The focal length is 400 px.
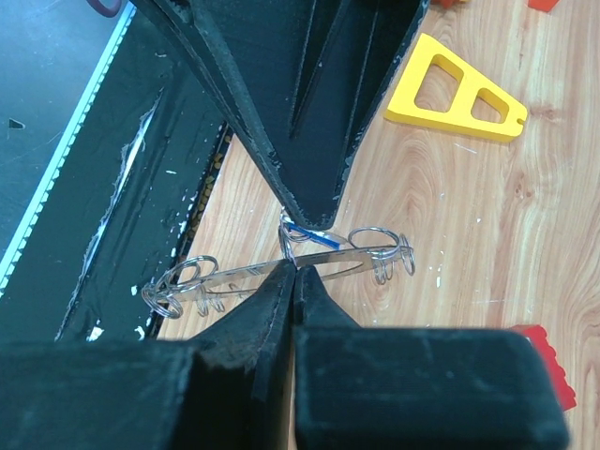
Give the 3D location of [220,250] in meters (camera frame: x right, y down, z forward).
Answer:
(-0.067, 0.022, 0.343)

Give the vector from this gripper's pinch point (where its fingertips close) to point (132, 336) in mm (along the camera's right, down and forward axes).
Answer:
(-132, 71, 174)

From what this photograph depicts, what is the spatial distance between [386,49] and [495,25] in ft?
1.281

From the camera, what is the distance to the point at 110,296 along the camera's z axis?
0.329m

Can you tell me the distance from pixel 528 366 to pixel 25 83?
452 millimetres

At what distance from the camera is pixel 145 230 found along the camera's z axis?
0.344 m

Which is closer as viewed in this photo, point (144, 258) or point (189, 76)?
point (144, 258)

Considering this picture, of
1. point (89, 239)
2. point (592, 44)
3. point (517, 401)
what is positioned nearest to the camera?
point (517, 401)

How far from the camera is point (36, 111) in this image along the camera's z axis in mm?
362

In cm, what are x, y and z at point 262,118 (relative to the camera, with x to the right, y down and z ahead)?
(-1.0, -2.9, 10.8)

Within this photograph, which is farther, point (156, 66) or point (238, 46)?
point (156, 66)

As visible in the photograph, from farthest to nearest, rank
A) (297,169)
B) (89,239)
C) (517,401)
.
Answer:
1. (89,239)
2. (297,169)
3. (517,401)

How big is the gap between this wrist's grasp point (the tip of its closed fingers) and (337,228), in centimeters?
20.7

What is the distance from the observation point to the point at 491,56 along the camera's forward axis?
40.7 cm

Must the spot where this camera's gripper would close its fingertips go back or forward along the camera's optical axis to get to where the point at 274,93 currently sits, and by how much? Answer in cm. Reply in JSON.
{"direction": "back", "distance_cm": 4.2}

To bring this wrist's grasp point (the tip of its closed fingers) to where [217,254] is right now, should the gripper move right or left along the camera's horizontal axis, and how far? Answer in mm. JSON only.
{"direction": "left", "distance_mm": 68}

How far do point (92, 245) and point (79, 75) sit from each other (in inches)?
6.38

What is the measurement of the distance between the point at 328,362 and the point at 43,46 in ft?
1.503

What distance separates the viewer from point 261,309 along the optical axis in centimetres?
9.8

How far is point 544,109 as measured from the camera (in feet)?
1.296

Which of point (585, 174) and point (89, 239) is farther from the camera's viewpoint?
point (585, 174)

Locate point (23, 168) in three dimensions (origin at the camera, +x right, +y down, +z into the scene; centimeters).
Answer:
(-23.7, -4.9, 35.0)

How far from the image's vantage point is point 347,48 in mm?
113

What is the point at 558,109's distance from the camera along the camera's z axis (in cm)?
39.6

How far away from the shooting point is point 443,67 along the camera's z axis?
0.394 m

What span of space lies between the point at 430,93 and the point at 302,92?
0.321m

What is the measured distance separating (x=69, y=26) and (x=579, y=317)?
1.772ft
